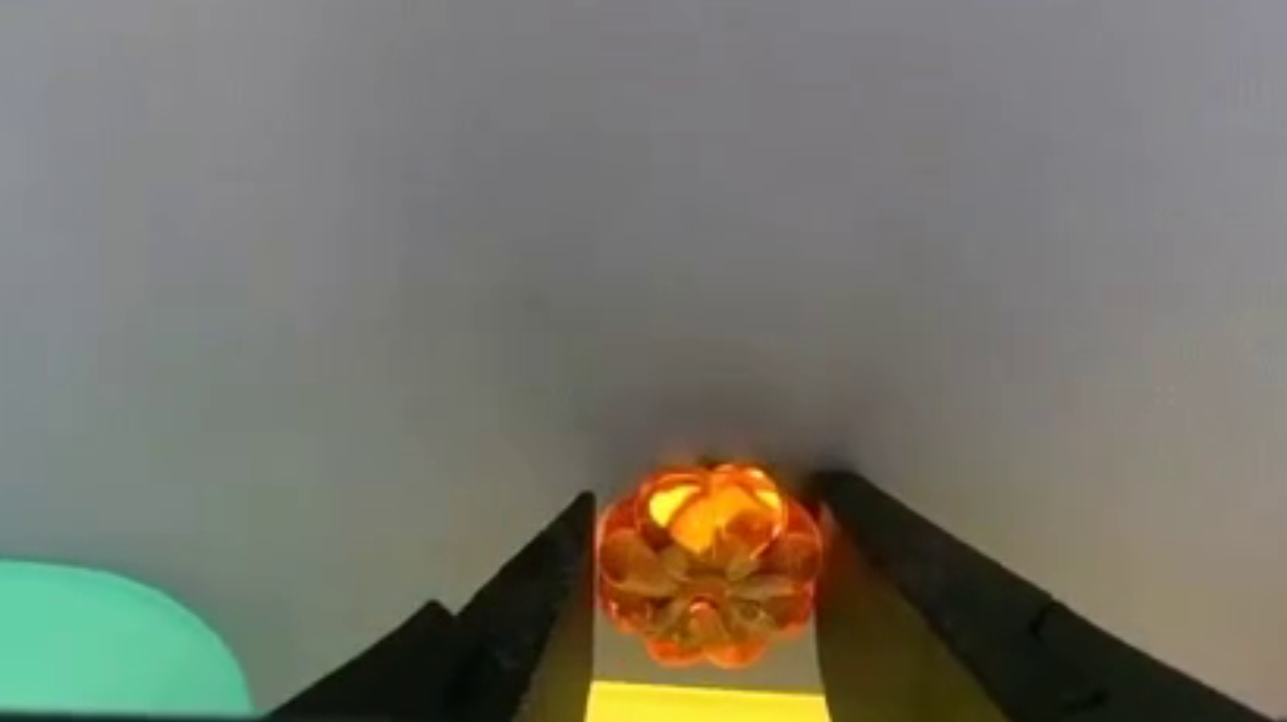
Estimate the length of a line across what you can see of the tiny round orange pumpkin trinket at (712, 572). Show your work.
True span ≈ 2.0 cm
Endpoints: (712, 463), (712, 663)
Apparent span = 663 - 463 = 200 px
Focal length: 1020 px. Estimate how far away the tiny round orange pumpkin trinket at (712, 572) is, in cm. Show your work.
Depth = focal length * true span / apparent span = 1020 * 2.0 / 200 = 10.2 cm
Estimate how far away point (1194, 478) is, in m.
0.095
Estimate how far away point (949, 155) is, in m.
0.082
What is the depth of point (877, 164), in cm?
8.3
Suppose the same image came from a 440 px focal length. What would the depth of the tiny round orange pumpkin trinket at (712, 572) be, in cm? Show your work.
Depth = focal length * true span / apparent span = 440 * 2.0 / 200 = 4.4 cm
